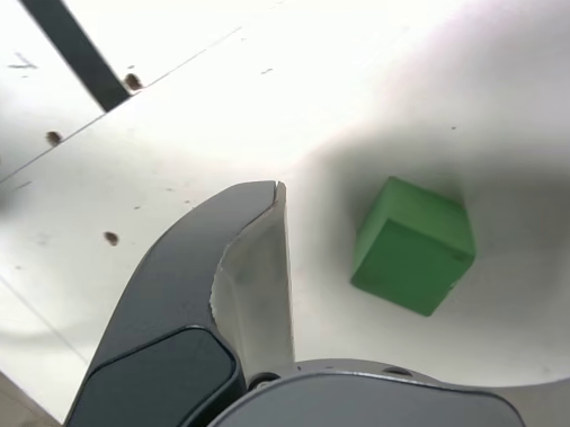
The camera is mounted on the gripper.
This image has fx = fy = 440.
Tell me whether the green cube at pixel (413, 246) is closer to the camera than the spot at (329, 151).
yep
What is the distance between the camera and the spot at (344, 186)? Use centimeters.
21.7
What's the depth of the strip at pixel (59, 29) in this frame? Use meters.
0.207
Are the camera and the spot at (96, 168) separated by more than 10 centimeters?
yep
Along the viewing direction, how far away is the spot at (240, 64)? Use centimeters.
19.7
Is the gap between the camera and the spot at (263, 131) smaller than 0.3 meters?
yep
